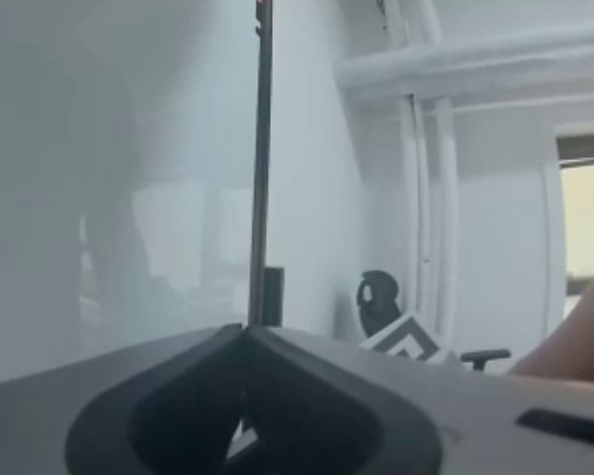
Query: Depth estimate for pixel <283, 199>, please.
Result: In camera coordinates, pixel <283, 199> has a depth of 1024 millimeters.
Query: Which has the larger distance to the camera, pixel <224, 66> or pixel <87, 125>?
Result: Between pixel <224, 66> and pixel <87, 125>, the more distant from the lens is pixel <224, 66>.
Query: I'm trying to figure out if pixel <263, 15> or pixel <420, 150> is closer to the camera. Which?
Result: The nearer to the camera, of pixel <263, 15> and pixel <420, 150>, is pixel <263, 15>.
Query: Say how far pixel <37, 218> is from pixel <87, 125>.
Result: The estimated distance from pixel <87, 125> to pixel <37, 218> is 53 millimeters.
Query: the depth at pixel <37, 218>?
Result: The depth of pixel <37, 218> is 112 millimeters.
